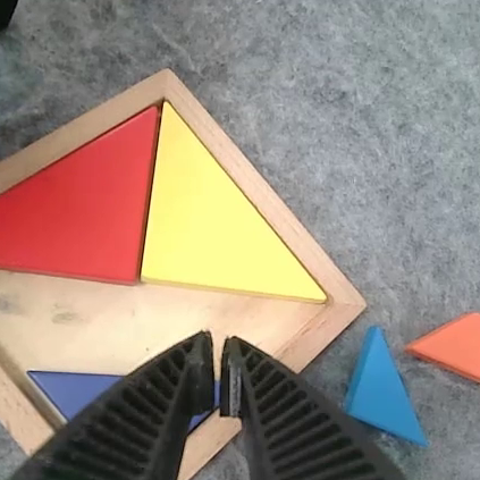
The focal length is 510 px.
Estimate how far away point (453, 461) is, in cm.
19.8
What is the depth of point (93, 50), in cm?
20.0
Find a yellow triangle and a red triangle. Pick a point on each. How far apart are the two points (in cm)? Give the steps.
Yellow triangle: at (210, 240), depth ≈ 18.4 cm
Red triangle: at (72, 221), depth ≈ 17.2 cm
Gap in the image plane ≈ 4.6 cm
Depth gap = 18.4 - 17.2 = 1.2 cm
Distance = √(gap in the image plane² + depth gap²) = √(4.6² + 1.2²) = 4.8 cm
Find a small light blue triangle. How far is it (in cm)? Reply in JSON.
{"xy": [376, 398], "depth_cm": 18.7}
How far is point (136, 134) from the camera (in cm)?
18.6
